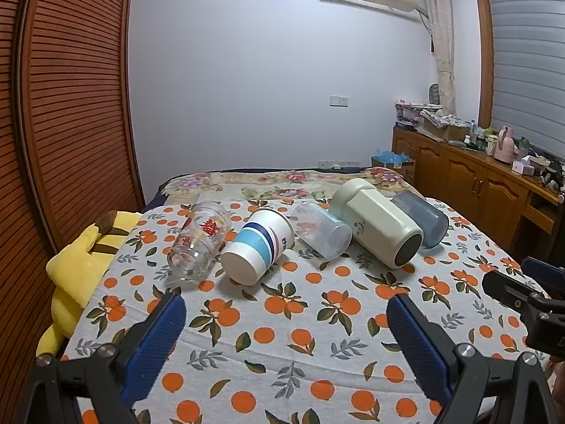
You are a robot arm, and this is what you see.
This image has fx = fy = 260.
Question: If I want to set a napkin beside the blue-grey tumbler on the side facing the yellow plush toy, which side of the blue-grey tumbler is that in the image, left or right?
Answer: Left

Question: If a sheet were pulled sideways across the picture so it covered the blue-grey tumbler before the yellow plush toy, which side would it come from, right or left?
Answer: Right

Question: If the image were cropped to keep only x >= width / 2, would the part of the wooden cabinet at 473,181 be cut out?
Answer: No

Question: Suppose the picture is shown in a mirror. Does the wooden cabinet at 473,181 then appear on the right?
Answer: No

